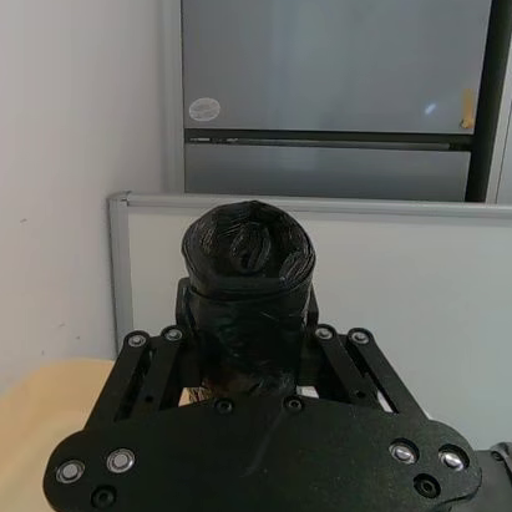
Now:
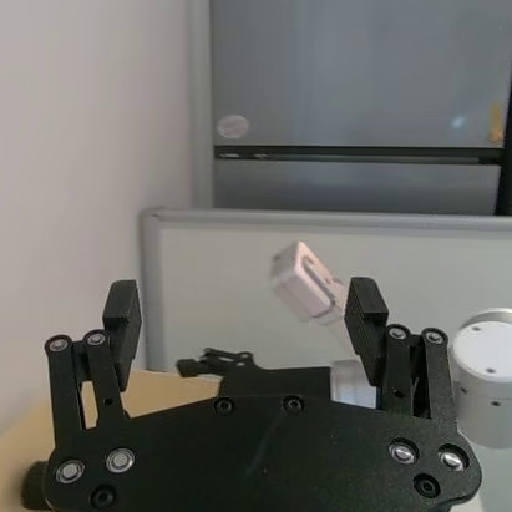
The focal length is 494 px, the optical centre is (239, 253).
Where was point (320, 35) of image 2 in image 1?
[293, 16]
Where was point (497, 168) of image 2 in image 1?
[467, 154]
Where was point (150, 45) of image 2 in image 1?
[117, 22]
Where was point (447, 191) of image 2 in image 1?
[419, 177]
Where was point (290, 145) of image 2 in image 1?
[263, 129]
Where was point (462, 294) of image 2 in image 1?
[433, 281]
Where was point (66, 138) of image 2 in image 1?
[27, 119]
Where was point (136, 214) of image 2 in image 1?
[102, 200]
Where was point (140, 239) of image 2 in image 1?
[107, 225]
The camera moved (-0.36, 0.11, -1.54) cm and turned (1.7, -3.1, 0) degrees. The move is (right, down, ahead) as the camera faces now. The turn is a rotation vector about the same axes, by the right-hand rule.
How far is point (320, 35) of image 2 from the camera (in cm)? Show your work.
Match in image 1: (293, 16)
Lens distortion: small
Without the rotation = (293, 16) rotated by (-1.7, 3.1, 0) degrees = (319, 32)
Disparity in y = 32 - 35 = -3 px, too small to triangulate
Estimated depth ≈ 98.4 cm
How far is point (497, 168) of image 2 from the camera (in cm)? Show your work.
Match in image 1: (467, 154)
Lens distortion: small
Without the rotation = (467, 154) rotated by (-1.7, 3.1, 0) degrees = (499, 167)
Disparity in x = 499 - 497 = 2 px, too small to triangulate
Estimated depth ≈ 98.4 cm
